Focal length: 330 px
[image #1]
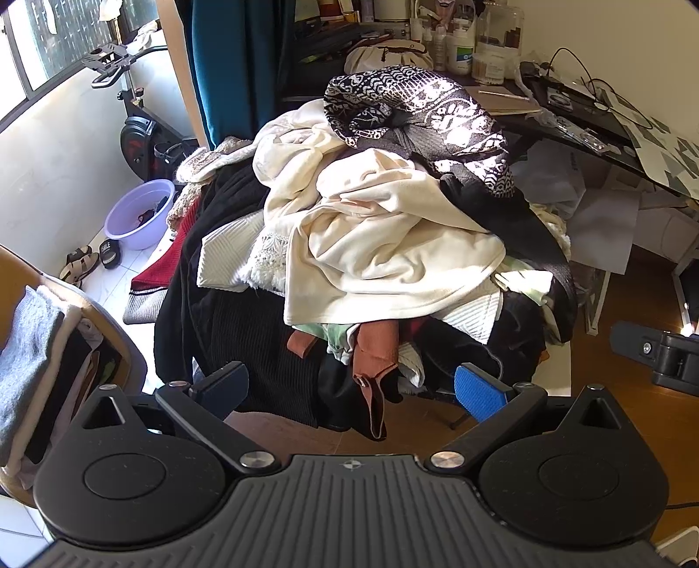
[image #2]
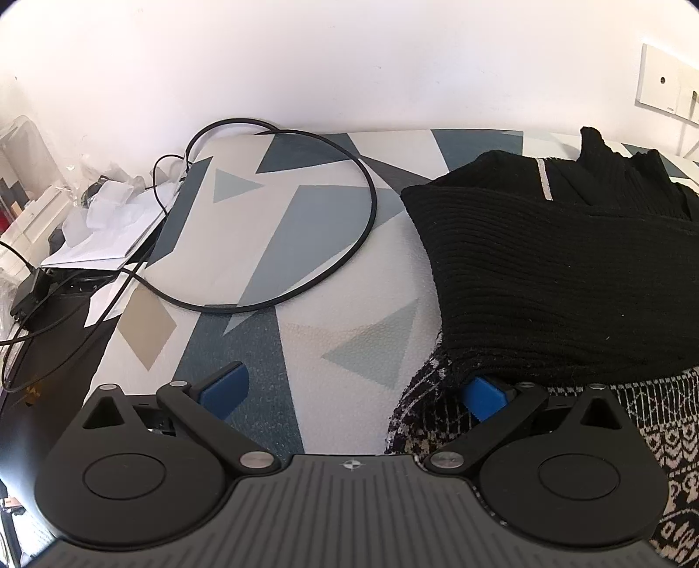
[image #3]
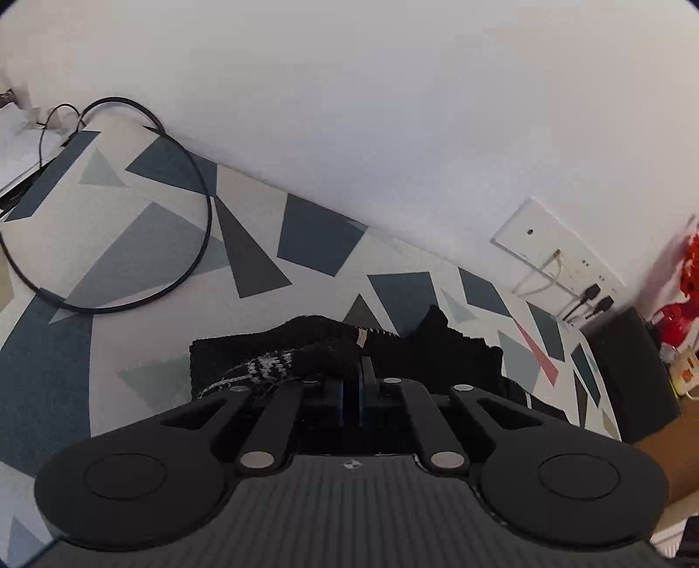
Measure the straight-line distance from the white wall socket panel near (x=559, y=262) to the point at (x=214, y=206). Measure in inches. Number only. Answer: 20.1
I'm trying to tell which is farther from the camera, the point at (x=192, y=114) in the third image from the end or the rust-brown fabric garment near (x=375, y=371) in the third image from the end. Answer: point at (x=192, y=114) in the third image from the end
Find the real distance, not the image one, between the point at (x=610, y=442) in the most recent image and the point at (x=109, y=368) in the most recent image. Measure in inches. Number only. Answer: 9.6
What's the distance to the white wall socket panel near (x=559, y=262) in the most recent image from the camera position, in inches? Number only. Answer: 18.0
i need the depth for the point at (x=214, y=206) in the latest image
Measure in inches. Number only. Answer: 11.8
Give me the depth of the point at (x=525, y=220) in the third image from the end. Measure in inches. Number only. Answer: 17.4
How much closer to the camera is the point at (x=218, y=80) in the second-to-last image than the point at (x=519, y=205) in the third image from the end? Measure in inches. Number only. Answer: 5.8
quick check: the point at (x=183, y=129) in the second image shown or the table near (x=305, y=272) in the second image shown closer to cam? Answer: table near (x=305, y=272) in the second image shown
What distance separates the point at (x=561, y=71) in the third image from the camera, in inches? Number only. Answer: 10.1
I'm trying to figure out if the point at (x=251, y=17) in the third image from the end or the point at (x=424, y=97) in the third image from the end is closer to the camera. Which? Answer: point at (x=424, y=97) in the third image from the end
